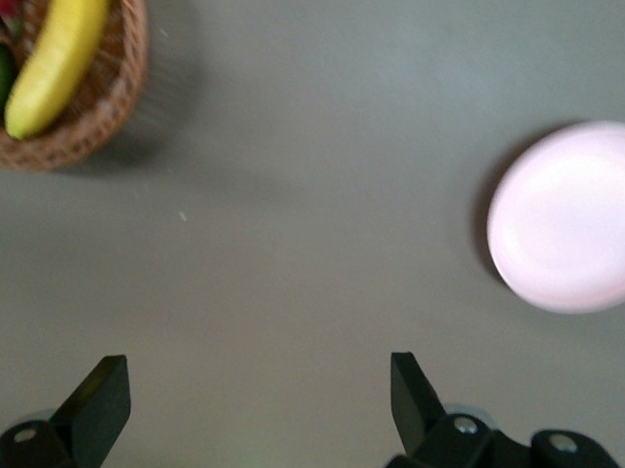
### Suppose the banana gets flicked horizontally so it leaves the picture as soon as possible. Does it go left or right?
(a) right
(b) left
(b)

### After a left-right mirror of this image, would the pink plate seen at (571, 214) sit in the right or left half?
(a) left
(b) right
(a)

